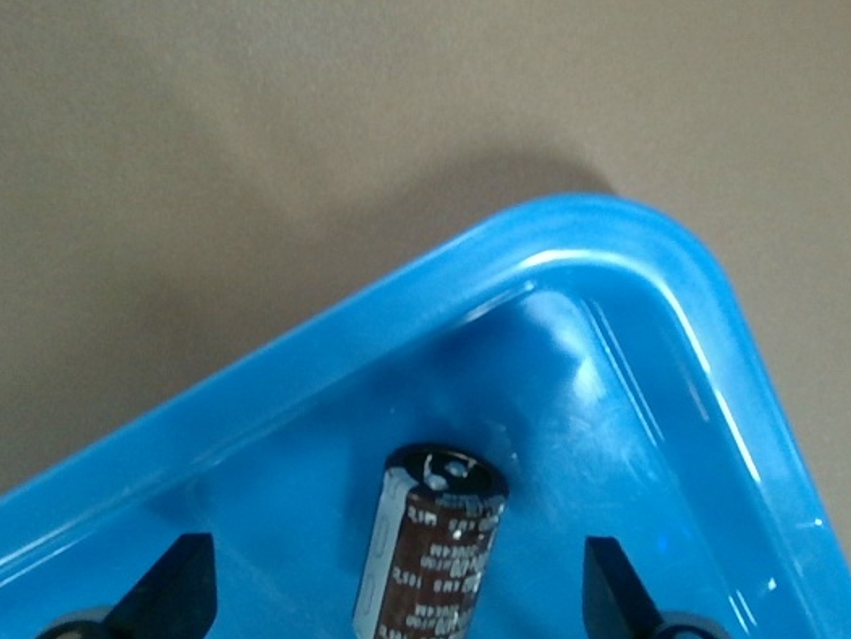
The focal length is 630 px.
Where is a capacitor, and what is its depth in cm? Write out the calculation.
Position in the image: (442, 500)
Edges: (371, 542), (482, 573)
Apparent size = sqrt((482 - 371)^2 + (573 - 542)^2) = 115 px
True size ≈ 2.6 cm
Distance from the camera = focal length * true size / apparent size = 630 * 2.6 / 115 = 14.2 cm
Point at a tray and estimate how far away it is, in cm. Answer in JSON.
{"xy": [568, 343], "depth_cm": 15.7}
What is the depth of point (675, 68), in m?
0.14
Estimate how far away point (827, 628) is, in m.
0.15
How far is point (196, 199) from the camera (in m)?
0.14
